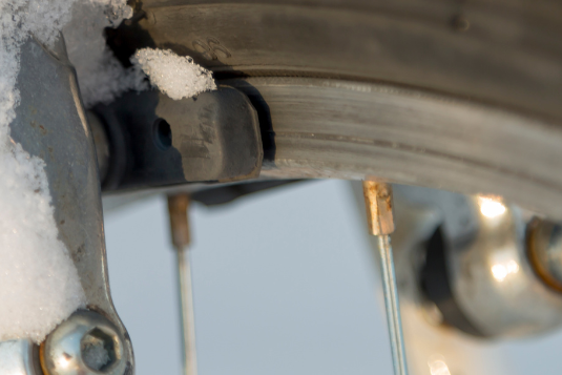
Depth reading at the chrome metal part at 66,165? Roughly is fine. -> 9 inches
